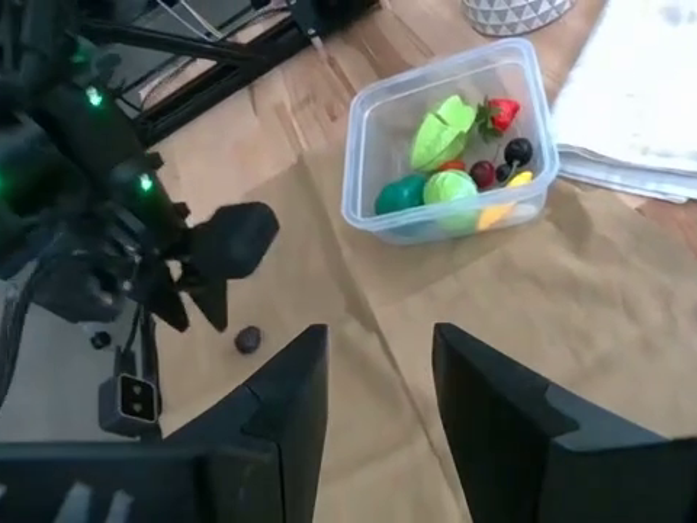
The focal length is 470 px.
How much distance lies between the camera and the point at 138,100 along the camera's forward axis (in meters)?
0.773

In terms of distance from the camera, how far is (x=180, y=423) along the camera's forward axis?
43.3 centimetres

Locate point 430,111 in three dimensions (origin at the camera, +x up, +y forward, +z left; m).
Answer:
(0.138, 0.433, -0.075)

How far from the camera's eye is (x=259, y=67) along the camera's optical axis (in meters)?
0.682

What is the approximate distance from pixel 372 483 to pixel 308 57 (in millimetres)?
557

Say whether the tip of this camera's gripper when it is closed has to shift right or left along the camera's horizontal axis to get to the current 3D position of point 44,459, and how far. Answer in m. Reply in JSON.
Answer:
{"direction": "left", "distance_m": 0.032}

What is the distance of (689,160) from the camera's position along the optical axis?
13.65 inches

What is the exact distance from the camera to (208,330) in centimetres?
47.8

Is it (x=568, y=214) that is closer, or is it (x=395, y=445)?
(x=395, y=445)

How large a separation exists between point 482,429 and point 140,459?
0.058m

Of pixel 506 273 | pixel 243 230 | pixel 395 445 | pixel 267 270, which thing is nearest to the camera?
pixel 243 230

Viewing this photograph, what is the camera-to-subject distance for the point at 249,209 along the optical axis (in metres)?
0.318

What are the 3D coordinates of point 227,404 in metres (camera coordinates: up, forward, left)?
(-0.021, 0.068, 0.018)

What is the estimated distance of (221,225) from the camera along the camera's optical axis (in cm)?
31.7

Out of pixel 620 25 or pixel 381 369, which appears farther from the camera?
pixel 620 25

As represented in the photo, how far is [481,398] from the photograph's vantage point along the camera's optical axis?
0.252ft

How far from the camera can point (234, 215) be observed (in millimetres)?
318

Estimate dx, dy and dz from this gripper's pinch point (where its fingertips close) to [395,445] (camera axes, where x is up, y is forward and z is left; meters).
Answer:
(-0.117, 0.239, -0.026)

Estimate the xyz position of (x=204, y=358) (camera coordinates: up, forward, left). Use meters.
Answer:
(-0.095, 0.462, 0.143)

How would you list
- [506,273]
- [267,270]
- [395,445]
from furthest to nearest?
1. [267,270]
2. [506,273]
3. [395,445]

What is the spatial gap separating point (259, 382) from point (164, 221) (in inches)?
9.92

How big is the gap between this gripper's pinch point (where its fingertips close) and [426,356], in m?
0.274

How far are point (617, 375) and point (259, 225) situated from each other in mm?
260

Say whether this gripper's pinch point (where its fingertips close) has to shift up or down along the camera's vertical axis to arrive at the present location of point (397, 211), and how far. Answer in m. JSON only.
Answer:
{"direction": "up", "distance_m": 0.058}

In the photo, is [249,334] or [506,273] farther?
[249,334]

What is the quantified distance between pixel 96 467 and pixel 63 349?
90.13 inches

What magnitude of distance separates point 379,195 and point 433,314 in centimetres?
11.7
